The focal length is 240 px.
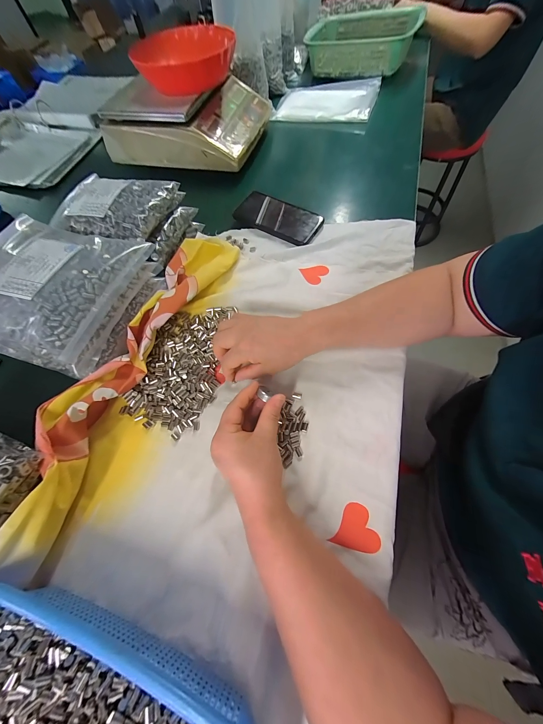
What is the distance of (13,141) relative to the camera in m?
0.680

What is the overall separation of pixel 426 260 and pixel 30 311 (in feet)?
6.234

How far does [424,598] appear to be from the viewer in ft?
1.056

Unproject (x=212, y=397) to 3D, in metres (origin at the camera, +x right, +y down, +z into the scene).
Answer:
(-0.078, 0.047, 0.325)

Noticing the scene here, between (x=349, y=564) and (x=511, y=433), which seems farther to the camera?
(x=349, y=564)

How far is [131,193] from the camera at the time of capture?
0.376 meters

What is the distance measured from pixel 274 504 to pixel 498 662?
1.336 feet

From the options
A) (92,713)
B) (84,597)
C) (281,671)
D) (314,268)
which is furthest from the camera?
(314,268)

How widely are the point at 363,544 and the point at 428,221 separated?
1.653m

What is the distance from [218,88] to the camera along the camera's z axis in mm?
533

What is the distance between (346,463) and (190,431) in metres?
0.191

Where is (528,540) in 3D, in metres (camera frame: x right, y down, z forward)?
(0.172, 0.119, 0.163)

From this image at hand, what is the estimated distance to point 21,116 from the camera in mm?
668

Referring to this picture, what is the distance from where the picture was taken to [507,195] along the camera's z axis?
131.3 cm

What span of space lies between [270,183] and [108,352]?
54.0cm

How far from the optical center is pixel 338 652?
0.163m

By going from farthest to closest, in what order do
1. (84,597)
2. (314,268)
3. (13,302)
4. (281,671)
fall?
1. (314,268)
2. (13,302)
3. (84,597)
4. (281,671)

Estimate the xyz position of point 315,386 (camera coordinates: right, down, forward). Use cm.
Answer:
(5.7, 3.2, 31.8)

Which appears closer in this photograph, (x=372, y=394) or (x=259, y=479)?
(x=259, y=479)

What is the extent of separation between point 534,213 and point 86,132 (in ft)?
6.922

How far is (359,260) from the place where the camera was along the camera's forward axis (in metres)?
0.400

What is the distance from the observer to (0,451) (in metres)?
0.226

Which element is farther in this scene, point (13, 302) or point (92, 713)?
point (13, 302)
